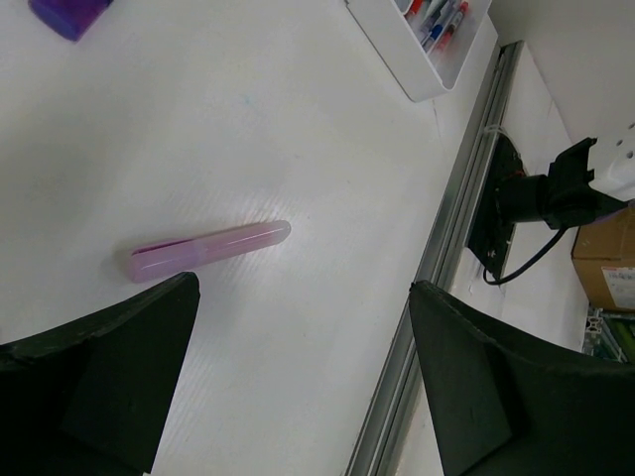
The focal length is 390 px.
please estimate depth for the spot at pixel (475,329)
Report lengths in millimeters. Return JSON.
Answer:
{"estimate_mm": 92}
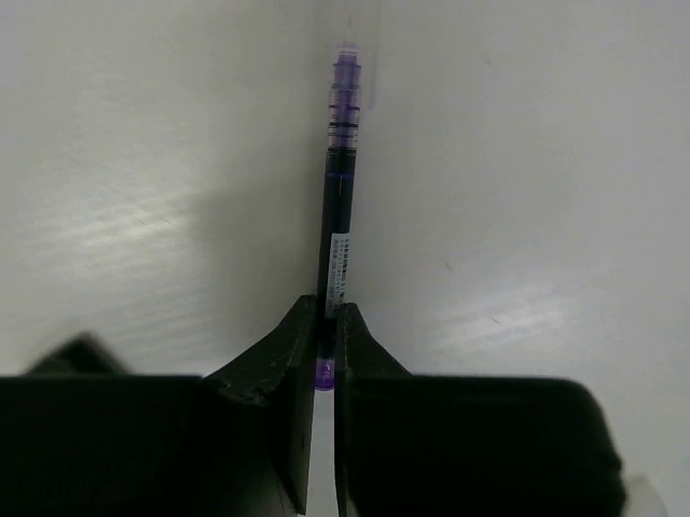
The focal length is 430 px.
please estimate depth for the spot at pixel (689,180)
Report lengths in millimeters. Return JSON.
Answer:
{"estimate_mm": 169}
